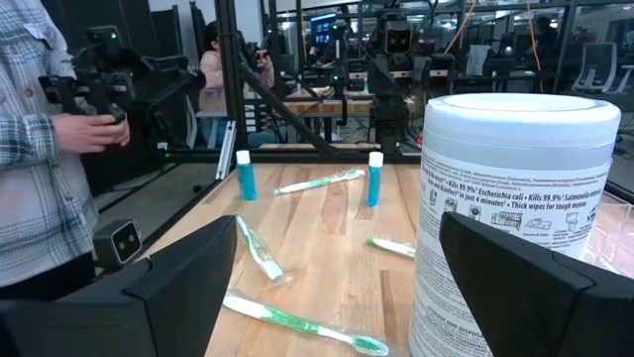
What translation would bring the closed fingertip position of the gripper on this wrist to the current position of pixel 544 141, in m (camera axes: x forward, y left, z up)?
(0.027, -0.087, 0.035)

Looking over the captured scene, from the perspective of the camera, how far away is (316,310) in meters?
0.331

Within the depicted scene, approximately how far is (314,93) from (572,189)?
1908 millimetres

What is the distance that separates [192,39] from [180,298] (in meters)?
4.082

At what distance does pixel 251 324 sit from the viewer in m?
0.316

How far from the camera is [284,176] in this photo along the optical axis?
718 mm

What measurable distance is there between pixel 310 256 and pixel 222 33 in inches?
21.96

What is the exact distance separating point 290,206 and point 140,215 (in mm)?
2321

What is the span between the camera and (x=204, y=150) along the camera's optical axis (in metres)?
0.881

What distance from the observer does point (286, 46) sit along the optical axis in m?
3.514

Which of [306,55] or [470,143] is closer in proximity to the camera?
[470,143]

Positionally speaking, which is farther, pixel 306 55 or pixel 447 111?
pixel 306 55

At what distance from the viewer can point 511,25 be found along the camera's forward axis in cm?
376.5

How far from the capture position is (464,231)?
0.099 meters

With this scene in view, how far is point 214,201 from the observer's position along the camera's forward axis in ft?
1.977

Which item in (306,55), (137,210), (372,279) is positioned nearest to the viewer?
(372,279)

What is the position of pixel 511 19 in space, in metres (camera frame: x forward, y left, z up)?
(3.757, -2.308, 1.879)

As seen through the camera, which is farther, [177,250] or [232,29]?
[232,29]

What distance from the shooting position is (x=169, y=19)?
3459mm

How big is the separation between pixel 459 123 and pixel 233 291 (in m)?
0.307

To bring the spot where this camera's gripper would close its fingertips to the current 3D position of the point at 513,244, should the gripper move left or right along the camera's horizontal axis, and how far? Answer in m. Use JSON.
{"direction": "right", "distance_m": 0.040}

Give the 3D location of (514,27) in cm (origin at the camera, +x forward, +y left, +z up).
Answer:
(376.2, -234.5, 178.7)

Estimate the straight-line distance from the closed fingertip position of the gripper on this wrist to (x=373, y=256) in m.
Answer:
0.326

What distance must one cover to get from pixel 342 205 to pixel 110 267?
1.147ft

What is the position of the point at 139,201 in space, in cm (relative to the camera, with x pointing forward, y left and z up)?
(271.7, 149.8, -19.4)

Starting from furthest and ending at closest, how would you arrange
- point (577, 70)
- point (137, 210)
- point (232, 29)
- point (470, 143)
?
point (577, 70)
point (137, 210)
point (232, 29)
point (470, 143)

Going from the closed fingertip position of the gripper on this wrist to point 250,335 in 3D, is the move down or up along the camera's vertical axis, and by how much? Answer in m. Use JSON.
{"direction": "down", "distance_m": 0.130}
